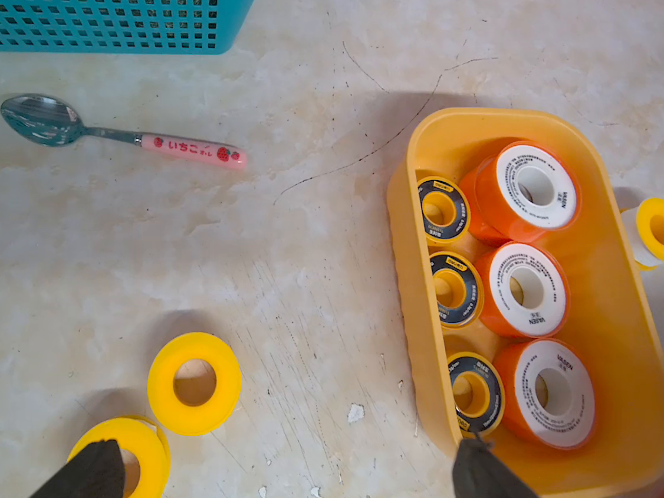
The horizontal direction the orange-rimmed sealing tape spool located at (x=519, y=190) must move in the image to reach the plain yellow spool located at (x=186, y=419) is left.
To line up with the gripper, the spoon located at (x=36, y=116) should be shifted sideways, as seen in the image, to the right.
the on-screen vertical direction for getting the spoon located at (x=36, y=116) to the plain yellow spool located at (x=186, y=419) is down
